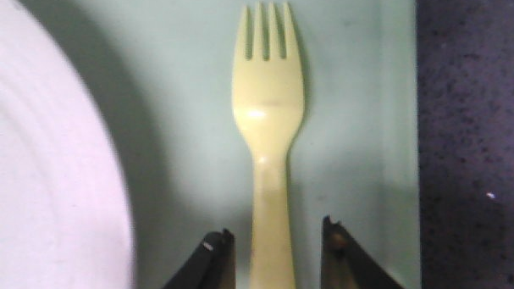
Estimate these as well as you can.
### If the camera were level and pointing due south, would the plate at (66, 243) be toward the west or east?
East.

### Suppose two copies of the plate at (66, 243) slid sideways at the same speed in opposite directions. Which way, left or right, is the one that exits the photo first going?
Left.

